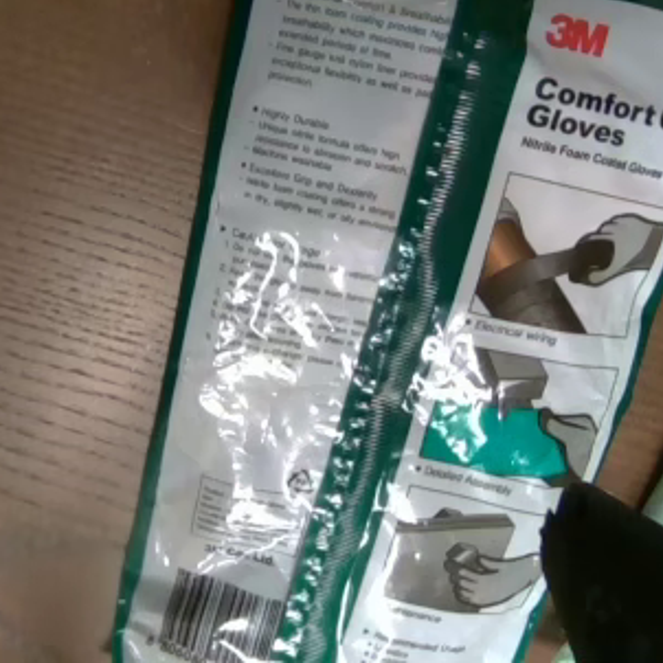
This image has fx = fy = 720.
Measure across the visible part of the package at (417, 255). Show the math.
Actual size ≈ 13.1 cm
Opposite edges: (195, 212), (656, 301)
Apparent size = √((656 − 195)² + (301 − 212)²) = 470 px
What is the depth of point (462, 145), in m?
0.184
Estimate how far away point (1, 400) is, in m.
0.228
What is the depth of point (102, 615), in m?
0.249
